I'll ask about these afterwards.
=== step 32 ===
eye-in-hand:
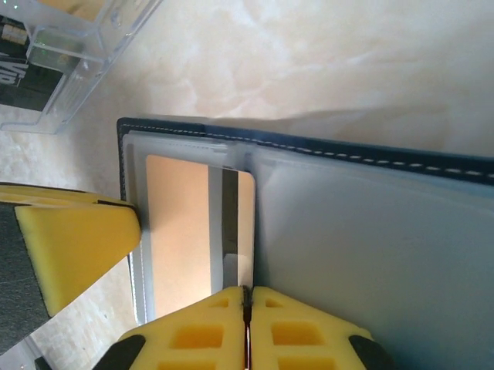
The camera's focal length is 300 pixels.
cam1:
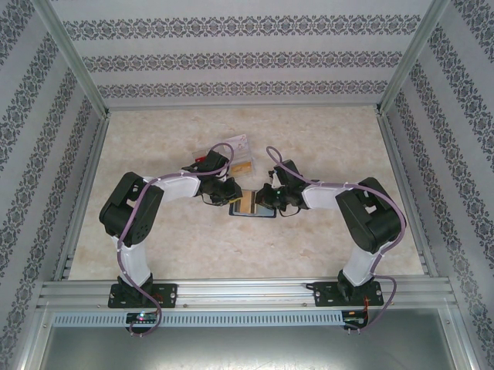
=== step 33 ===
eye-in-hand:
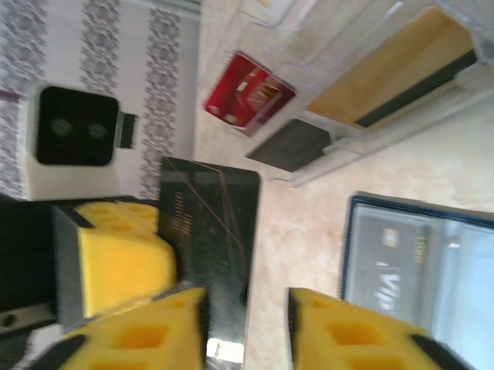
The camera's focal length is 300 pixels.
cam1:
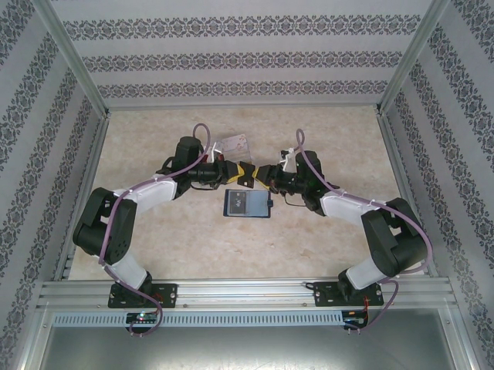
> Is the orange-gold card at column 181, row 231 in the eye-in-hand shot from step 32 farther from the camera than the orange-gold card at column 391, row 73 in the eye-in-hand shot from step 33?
no
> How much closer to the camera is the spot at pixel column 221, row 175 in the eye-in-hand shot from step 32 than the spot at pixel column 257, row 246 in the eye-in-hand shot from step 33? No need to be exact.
288 mm
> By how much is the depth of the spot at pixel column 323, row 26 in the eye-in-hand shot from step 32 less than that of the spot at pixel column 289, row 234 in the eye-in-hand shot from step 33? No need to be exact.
246 mm
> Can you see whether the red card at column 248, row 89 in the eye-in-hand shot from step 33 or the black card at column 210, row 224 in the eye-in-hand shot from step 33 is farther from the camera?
the red card
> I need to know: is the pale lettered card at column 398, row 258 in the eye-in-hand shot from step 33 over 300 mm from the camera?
no
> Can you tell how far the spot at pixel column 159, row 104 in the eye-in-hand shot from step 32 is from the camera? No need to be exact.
123 mm
